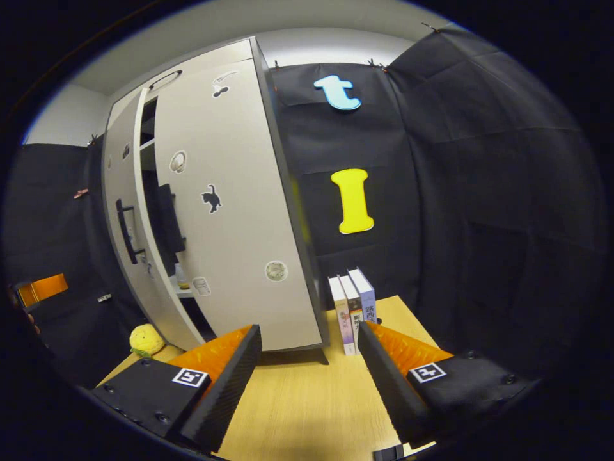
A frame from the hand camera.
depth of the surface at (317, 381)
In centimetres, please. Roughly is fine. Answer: 40 centimetres.
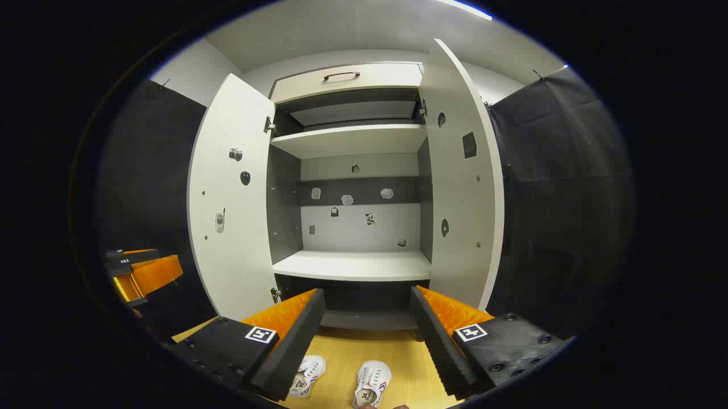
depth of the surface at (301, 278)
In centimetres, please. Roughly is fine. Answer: 68 centimetres.
